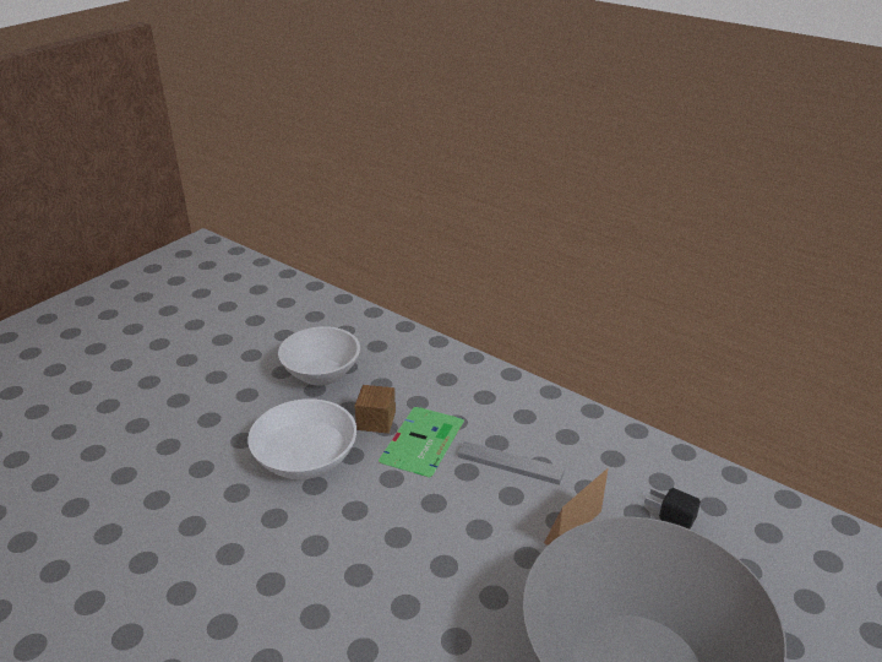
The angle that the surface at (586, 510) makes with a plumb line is 0 deg.
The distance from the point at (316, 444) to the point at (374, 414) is 2.4 inches.
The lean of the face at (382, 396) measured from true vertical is 89 deg.
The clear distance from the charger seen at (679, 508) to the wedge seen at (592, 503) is 1.4 inches.
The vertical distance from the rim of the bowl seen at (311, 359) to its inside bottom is 1.1 inches.
